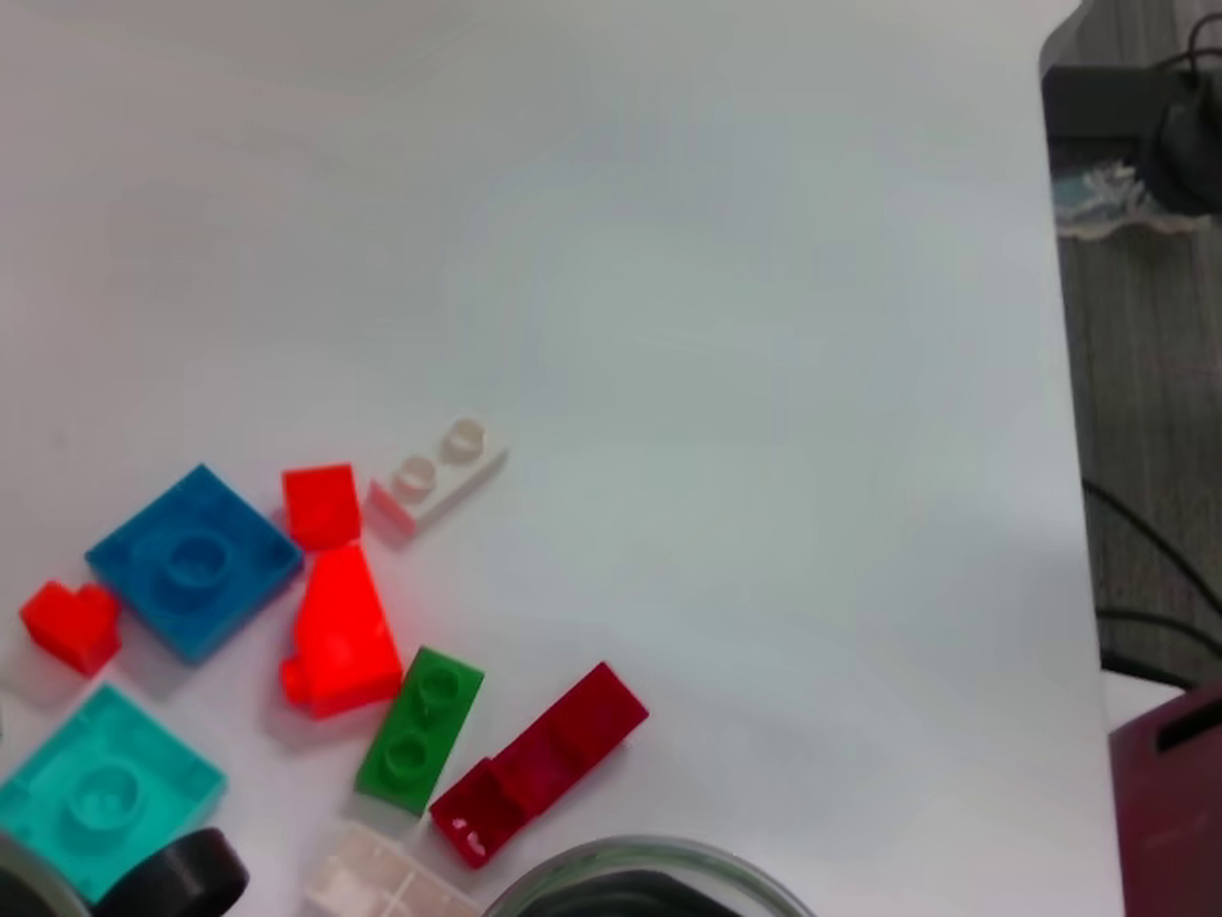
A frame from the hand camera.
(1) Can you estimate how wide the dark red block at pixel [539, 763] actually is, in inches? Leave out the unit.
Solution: 0.6
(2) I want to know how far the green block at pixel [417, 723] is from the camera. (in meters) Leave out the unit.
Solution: 0.242
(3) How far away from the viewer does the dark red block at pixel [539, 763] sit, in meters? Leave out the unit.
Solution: 0.243
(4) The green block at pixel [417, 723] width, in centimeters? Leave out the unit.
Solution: 1.5
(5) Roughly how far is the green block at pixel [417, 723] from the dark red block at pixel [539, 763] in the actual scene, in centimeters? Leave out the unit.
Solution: 2.7
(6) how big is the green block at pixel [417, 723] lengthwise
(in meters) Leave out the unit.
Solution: 0.032
